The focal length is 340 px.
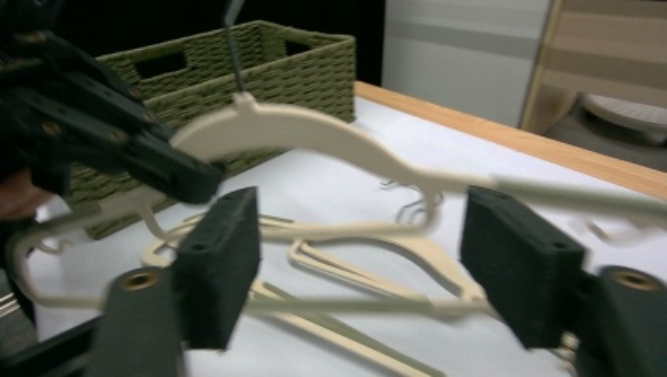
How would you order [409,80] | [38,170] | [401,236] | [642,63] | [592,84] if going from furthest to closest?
[409,80] → [592,84] → [642,63] → [401,236] → [38,170]

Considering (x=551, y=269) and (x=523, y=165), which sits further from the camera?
(x=523, y=165)

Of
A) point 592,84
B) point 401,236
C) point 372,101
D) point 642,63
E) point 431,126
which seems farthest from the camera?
point 592,84

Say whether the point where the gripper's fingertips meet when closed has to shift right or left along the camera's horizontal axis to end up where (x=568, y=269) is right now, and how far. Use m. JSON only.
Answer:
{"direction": "right", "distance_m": 0.038}

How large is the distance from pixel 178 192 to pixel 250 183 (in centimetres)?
25.6

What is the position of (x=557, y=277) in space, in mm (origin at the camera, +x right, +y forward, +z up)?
(44, 67, -18)

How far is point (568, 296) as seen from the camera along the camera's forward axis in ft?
0.225

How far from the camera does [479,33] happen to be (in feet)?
4.445

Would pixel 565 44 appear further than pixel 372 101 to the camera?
Yes

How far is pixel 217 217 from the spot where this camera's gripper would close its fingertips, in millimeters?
45

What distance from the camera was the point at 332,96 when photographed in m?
0.477

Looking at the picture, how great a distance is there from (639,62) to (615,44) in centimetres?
9.0

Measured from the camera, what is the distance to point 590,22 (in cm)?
113.8

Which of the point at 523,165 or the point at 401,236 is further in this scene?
the point at 523,165

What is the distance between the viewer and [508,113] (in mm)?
1435

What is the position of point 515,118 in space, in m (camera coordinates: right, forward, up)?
(0.763, 1.426, 0.292)

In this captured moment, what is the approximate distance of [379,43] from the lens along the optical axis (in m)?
1.488

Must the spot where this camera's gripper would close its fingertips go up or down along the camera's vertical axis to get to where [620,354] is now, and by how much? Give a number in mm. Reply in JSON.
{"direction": "down", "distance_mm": 19}

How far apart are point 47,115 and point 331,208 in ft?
0.841

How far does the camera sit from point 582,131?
5.313ft

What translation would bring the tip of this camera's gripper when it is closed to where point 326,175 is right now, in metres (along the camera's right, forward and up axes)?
(-0.017, 0.302, 0.022)

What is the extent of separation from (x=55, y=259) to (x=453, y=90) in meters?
1.544

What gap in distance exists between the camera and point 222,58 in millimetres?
607

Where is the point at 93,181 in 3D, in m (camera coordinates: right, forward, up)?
(-0.233, 0.331, 0.007)

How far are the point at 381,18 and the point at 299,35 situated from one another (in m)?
1.055

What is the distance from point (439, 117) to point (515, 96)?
1032 mm

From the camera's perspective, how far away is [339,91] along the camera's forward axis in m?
0.481
